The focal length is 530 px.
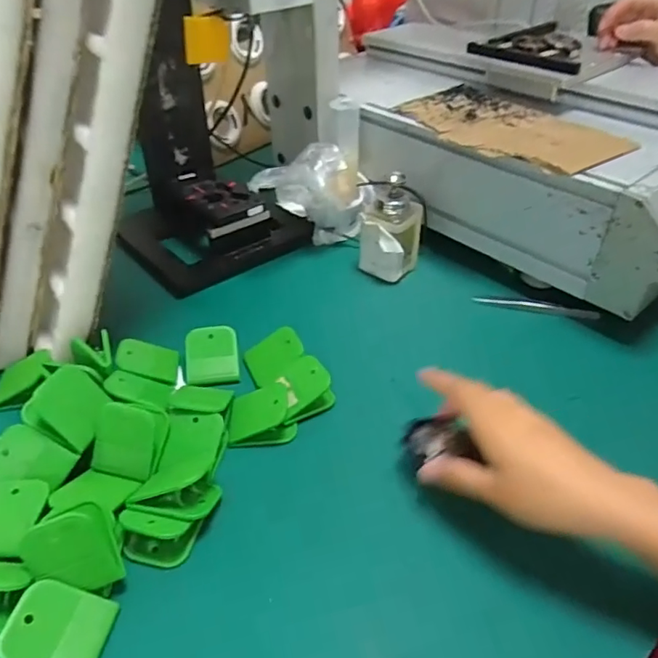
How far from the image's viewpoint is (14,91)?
0.379m

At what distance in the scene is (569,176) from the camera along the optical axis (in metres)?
0.488

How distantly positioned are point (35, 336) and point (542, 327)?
531 mm

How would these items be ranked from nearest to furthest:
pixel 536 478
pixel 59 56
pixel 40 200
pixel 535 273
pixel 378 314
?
pixel 536 478
pixel 59 56
pixel 40 200
pixel 535 273
pixel 378 314

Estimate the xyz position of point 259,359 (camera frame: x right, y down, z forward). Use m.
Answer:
(-0.065, 0.029, 0.500)

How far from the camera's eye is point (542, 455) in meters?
0.320

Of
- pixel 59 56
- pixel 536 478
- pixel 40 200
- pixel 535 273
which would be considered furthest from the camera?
pixel 535 273

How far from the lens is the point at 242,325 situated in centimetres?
67.9

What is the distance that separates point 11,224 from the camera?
433 mm

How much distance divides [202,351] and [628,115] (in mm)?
521

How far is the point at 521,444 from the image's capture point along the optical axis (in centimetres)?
32.7

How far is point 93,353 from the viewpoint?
451 millimetres

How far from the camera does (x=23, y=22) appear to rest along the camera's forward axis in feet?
1.183

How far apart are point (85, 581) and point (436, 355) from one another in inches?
18.45

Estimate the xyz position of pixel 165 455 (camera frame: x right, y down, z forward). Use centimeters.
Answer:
(-12.6, 9.7, 41.1)

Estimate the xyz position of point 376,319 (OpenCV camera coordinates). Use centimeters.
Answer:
(6.1, -1.2, 68.0)

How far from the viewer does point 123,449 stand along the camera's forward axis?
1.312ft

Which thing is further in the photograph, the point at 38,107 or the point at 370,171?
the point at 370,171

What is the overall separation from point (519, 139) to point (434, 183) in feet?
0.391

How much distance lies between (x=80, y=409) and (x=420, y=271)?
41.2 centimetres

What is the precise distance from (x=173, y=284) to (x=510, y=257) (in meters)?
0.375

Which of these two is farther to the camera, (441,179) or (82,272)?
(441,179)

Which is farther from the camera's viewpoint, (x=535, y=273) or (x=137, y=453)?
(x=535, y=273)
